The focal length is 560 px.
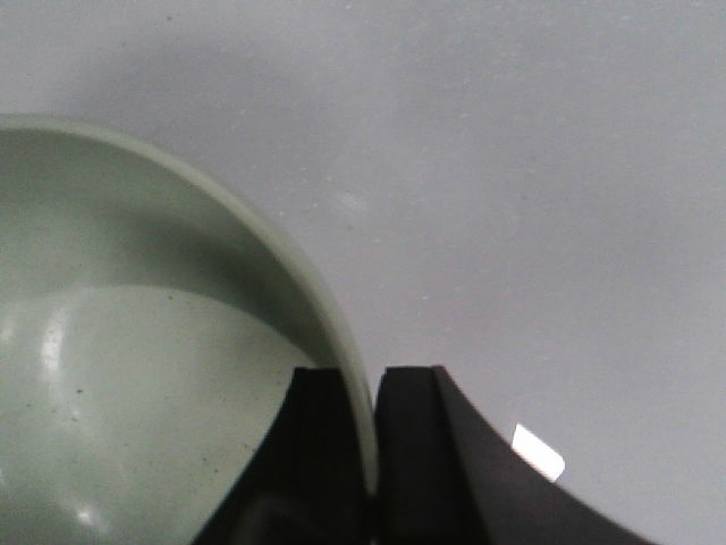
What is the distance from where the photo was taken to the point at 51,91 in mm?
187

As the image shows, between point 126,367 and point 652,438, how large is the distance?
149 millimetres

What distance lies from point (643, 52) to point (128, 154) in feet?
0.460

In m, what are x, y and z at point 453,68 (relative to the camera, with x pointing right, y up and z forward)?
(0.028, 0.057, 0.167)

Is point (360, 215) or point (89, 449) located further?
point (360, 215)

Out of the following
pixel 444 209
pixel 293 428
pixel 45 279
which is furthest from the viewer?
pixel 444 209

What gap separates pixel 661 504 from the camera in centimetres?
16.4

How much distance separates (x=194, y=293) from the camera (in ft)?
0.487

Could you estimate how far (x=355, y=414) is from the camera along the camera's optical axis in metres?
0.094

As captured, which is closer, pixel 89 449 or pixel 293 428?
pixel 293 428

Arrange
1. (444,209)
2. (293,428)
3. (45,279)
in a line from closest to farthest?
(293,428) → (45,279) → (444,209)

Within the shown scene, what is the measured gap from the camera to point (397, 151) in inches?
6.70

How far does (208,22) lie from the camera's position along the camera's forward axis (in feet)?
0.582

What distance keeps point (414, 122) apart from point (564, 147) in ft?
0.144

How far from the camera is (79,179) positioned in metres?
0.132

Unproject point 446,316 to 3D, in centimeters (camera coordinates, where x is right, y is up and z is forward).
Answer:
(2.7, -1.7, 17.0)

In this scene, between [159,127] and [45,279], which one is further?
[159,127]

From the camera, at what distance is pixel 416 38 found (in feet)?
0.551

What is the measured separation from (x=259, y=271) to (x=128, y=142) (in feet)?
0.229

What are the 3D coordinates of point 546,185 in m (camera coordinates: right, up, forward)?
(0.055, 0.022, 0.164)

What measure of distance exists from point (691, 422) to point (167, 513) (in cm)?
14.6

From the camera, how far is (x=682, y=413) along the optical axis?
0.161 metres

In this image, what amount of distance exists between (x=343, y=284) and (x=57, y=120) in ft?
0.357
